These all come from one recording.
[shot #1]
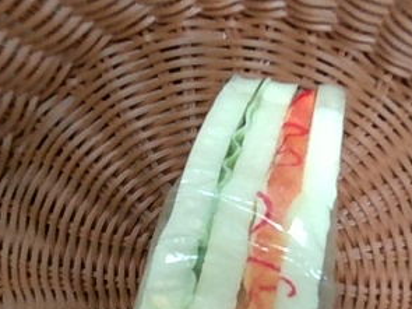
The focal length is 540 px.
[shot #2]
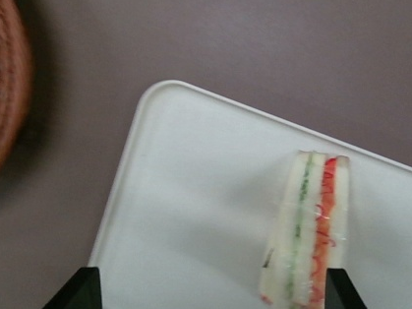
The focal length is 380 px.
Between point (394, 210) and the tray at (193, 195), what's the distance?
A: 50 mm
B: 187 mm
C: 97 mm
B
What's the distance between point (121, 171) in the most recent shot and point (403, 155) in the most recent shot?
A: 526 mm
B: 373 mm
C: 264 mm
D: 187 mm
C
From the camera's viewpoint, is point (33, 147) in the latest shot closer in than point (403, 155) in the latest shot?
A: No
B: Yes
A
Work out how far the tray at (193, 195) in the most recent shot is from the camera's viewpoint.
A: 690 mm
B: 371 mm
B
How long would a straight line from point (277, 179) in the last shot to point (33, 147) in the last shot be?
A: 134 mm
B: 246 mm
B
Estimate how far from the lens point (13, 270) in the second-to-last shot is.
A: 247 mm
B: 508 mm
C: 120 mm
A
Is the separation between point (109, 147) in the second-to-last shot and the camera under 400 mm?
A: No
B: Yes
B
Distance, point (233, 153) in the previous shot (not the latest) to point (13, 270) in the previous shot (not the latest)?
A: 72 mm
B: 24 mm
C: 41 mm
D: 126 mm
D
